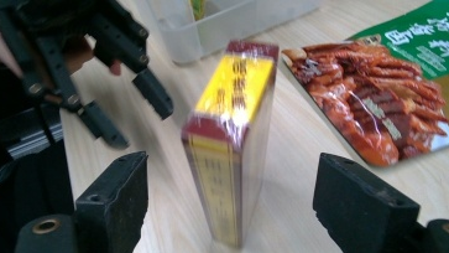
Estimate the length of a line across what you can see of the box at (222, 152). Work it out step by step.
Actual size ≈ 12.0 cm
Opposite edges: (212, 234), (237, 40)
Apparent size = sqrt((237 - 212)^2 + (234 - 40)^2) = 196 px
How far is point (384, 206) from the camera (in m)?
0.07
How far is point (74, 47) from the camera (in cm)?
22.4
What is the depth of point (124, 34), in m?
0.21
